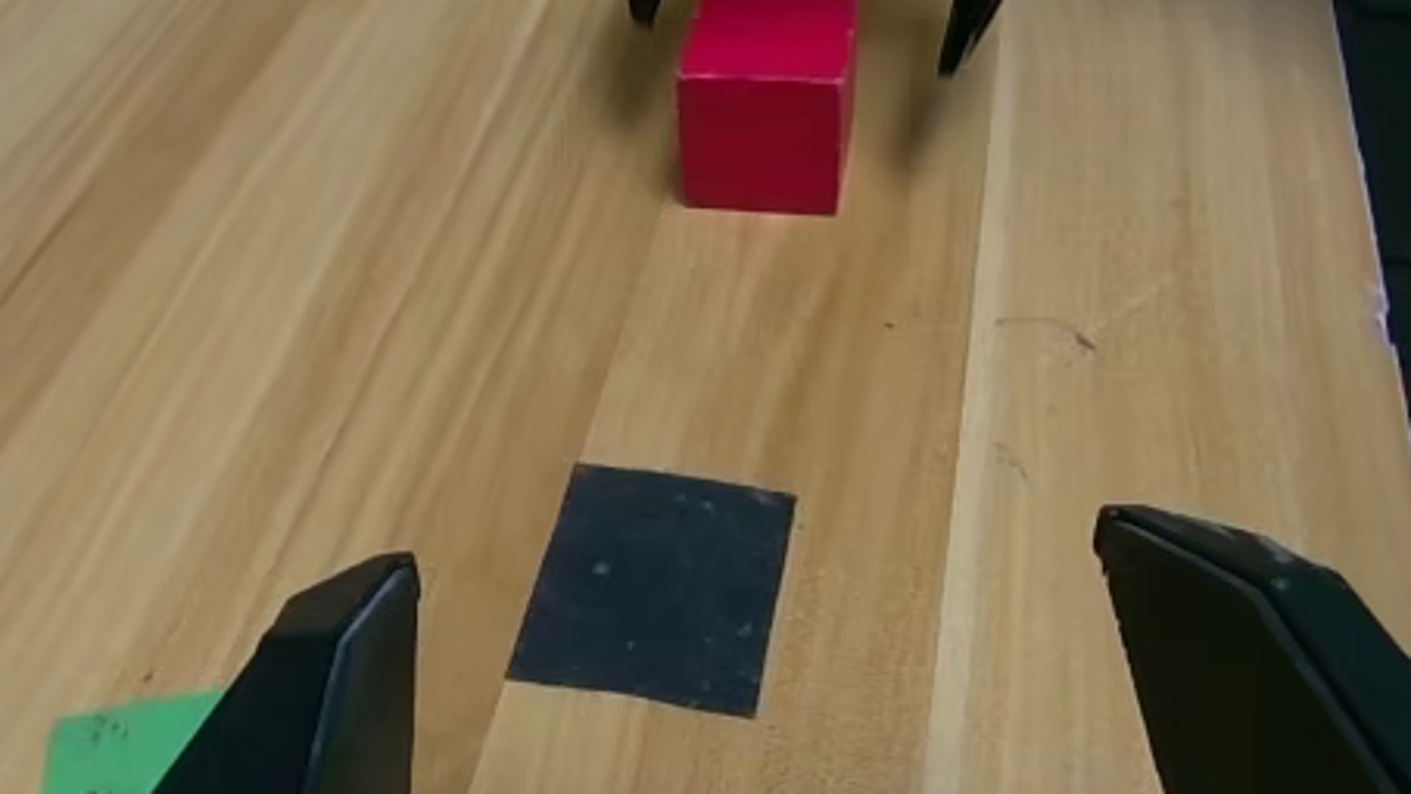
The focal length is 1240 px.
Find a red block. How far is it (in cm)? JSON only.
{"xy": [767, 63], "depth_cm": 29.5}
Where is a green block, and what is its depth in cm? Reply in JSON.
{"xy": [116, 751], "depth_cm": 19.6}
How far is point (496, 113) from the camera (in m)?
0.356
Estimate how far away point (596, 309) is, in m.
0.303
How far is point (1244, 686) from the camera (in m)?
0.097
